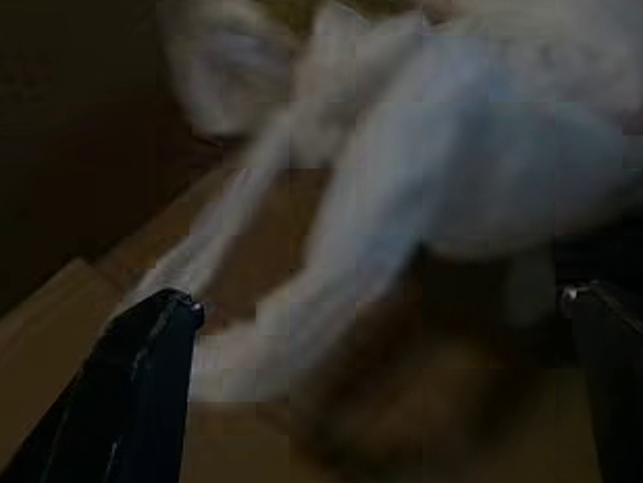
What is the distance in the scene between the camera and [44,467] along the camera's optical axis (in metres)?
0.074

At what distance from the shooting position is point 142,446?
0.081 metres

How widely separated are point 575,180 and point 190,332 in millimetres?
135

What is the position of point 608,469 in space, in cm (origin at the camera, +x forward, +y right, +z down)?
(9.8, 3.3, 2.6)

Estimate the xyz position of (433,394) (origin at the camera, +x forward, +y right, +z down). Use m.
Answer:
(0.315, 0.041, 0.056)

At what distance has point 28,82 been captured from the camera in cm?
29.9

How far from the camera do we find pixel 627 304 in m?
0.100

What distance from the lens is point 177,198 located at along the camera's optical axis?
382mm

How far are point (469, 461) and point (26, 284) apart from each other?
0.619ft

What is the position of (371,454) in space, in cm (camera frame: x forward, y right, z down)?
(30.2, 1.7, 7.5)

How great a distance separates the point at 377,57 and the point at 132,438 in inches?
5.26

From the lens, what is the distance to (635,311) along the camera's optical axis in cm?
9.7

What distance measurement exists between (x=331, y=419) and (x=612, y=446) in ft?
0.720

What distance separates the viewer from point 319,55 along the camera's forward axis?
0.208 m

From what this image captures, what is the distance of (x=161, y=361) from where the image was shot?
92mm

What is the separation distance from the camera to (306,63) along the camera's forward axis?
215mm
